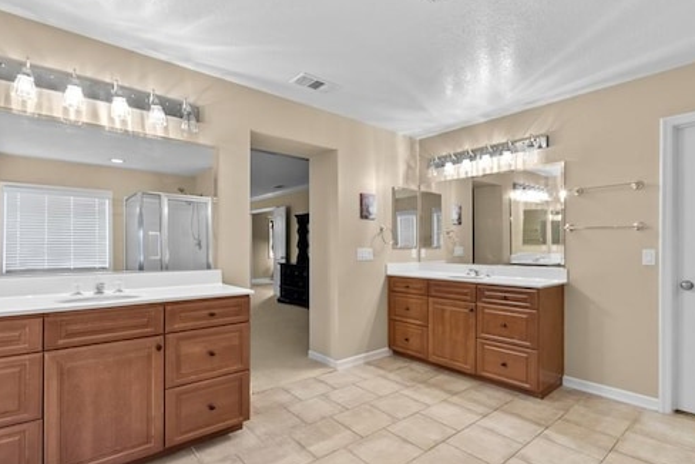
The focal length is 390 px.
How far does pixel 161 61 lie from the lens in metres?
2.66

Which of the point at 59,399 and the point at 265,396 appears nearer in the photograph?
the point at 59,399

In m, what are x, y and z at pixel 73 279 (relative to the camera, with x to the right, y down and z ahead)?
(-1.62, 0.28, 2.30)

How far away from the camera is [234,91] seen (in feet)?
9.89

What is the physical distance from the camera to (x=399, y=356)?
13.3 feet

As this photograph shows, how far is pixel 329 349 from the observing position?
3793mm

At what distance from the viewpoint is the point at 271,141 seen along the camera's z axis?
3.42m

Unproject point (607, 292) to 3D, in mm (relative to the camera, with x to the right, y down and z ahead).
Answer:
(2038, 475, 3003)

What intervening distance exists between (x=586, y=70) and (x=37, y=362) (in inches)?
148

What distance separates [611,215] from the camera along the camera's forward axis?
2993 millimetres

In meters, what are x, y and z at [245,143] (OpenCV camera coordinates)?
(-0.80, -0.70, 3.05)

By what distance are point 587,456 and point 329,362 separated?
223cm

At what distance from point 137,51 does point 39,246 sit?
136 cm

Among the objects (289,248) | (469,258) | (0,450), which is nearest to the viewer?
(0,450)

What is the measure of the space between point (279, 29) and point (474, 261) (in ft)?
9.23

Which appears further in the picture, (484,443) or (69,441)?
(484,443)

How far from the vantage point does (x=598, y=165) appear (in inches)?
121

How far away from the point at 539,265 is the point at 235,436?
9.21 feet

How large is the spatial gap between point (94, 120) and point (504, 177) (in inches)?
131

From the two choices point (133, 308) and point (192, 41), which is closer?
point (133, 308)

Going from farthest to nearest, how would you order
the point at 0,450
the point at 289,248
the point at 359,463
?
1. the point at 289,248
2. the point at 359,463
3. the point at 0,450

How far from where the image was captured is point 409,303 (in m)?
3.93

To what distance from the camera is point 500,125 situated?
3.74 metres
